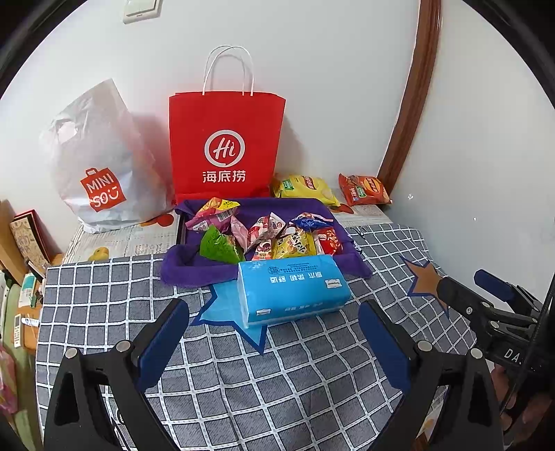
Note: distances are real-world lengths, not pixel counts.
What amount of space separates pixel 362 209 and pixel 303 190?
20.8 cm

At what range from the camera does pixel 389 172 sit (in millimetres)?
673

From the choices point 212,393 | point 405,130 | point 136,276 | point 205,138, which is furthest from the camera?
point 405,130

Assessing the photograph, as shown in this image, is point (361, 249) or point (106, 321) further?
point (361, 249)

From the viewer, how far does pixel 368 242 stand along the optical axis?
482mm

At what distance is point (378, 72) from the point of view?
0.43m

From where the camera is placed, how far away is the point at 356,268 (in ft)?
1.29

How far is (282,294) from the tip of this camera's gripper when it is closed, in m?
0.15

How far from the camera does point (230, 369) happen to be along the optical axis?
238 mm

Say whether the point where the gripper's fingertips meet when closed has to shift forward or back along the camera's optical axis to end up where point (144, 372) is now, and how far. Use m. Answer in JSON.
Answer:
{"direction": "back", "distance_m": 0.074}

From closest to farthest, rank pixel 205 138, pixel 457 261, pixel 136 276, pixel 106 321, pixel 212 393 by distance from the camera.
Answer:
pixel 212 393 < pixel 106 321 < pixel 136 276 < pixel 205 138 < pixel 457 261

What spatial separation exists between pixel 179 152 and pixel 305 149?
1.156 ft

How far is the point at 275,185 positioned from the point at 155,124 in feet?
1.15

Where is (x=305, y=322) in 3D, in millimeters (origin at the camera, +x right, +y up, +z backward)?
(50, -125, -311)

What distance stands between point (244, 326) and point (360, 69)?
0.68 meters

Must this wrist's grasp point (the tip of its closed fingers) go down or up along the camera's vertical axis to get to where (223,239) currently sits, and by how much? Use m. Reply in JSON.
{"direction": "up", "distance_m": 0.038}

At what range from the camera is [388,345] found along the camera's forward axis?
0.07 metres

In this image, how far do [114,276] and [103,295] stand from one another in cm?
4.2

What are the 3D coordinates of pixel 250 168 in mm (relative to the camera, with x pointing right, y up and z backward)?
(-51, 159, -450)

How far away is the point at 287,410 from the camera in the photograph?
201 millimetres

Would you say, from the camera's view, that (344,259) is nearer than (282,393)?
No

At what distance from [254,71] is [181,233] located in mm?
405

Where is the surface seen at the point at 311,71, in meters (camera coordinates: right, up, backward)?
(0.095, 0.428, -0.407)

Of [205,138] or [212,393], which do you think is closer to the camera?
[212,393]

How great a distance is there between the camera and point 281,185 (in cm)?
53.9

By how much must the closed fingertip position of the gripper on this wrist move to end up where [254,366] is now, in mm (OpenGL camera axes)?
(-25, -132, -118)

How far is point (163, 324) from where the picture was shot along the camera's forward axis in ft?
0.26
